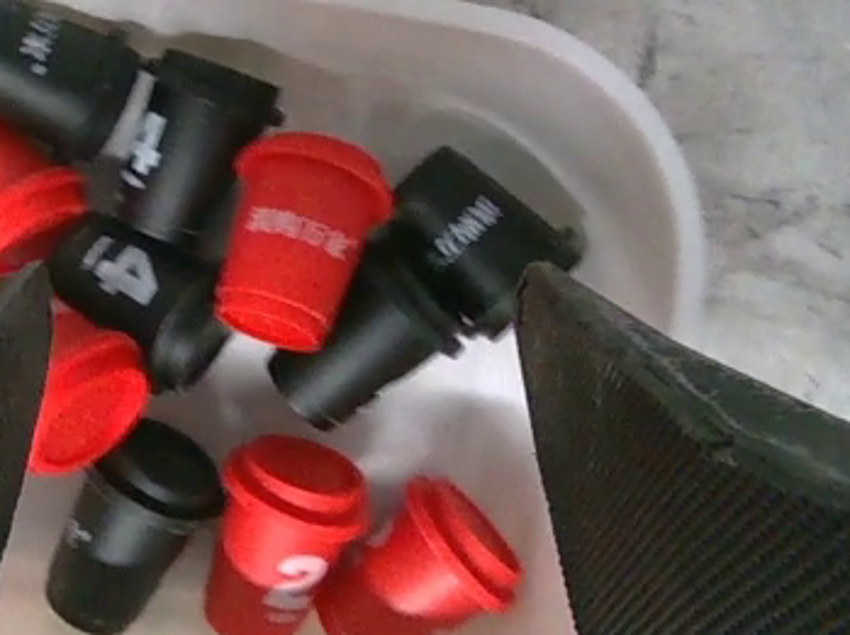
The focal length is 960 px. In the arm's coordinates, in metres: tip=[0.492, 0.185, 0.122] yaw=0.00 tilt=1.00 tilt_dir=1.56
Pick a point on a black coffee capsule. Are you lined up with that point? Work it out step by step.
Black coffee capsule: at (57, 76)
Where the gripper would land, going straight down: (268, 296)
Offset right in the image ≈ -0.048 m
Offset up in the image ≈ 0.050 m
Image right, in the arm's axes = (cos(yaw), sin(yaw)) = (cos(0.00), sin(0.00)) = (1.000, 0.000)
Image up, in the arm's axes = (-sin(yaw), cos(yaw)) = (0.000, 1.000)
Move = offset right × image right + offset up × image up = -0.048 × (1.000, 0.000) + 0.050 × (0.000, 1.000) = (-0.048, 0.050) m
Target = tip + move = (0.492, 0.185) + (-0.048, 0.050) = (0.444, 0.235) m
Distance to move = √((-0.048)² + 0.050²) = 0.069 m
Lined up (within 0.02 m)? 0.069 ≥ 0.02, so no
